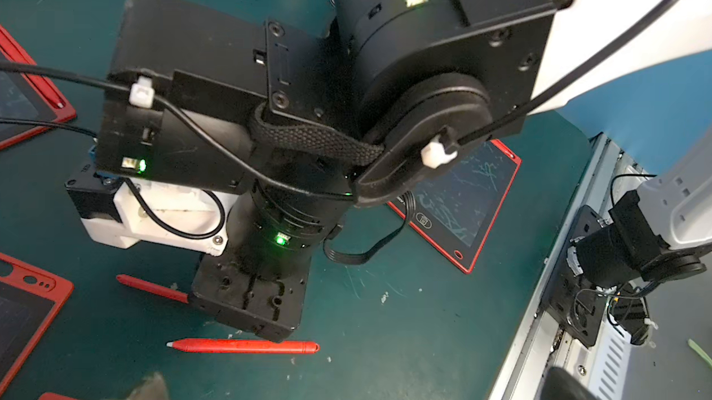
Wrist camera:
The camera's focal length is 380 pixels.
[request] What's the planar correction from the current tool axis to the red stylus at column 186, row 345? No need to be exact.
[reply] left: 12 cm and down: 15 cm
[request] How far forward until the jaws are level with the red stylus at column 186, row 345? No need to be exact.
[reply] 13 cm
